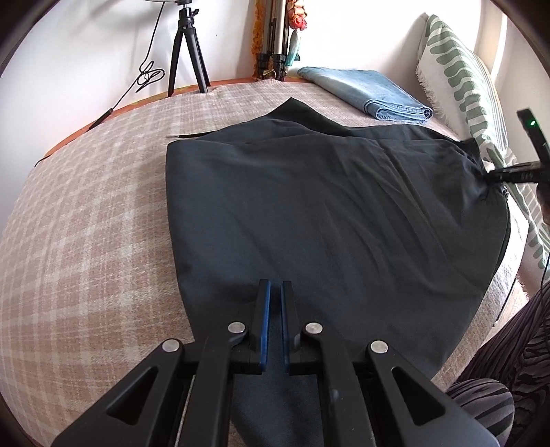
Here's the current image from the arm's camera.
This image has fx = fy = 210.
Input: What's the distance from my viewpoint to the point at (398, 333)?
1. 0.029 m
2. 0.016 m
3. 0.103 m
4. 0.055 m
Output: 3.
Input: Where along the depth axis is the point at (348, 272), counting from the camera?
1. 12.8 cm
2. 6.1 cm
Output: 1.
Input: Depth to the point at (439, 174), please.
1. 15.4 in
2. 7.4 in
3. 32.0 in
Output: 2.
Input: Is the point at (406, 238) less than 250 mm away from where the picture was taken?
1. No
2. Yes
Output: 2.
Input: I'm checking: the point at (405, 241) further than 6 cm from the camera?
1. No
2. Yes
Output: 2.
